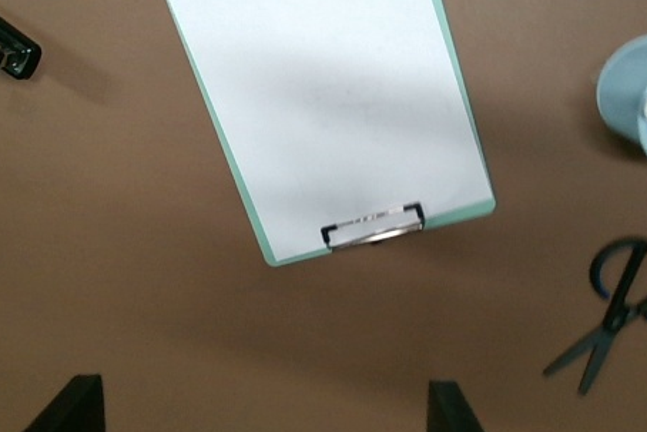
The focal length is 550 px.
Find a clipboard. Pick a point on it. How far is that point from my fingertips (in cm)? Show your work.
Where the fingertips would meet: at (271, 393), depth ≈ 16.4 cm
Clipboard: at (305, 0), depth ≈ 46.4 cm
Forward = object depth − fingertip depth = 46.4 − 16.4 = 30.0 cm
Right of the fingertips ≈ 0.9 cm
Down from the fingertips ≈ -22.1 cm
Straight-line distance = √(forward² + right² + down²) = √(30.0² + 0.9² + (-22.1)²) = 37.3 cm
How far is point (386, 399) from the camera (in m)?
0.567
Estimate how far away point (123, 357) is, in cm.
61.1
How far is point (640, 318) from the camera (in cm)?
49.5
